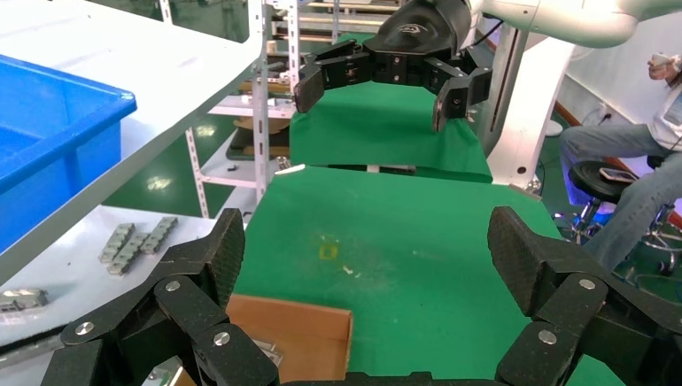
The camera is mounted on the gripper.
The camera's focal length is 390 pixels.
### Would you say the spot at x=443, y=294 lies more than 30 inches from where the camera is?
No

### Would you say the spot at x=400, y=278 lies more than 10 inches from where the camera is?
Yes

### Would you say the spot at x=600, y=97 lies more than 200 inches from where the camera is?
No

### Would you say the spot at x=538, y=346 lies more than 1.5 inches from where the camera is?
Yes

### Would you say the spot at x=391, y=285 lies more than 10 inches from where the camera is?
Yes

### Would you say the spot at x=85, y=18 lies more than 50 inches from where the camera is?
No

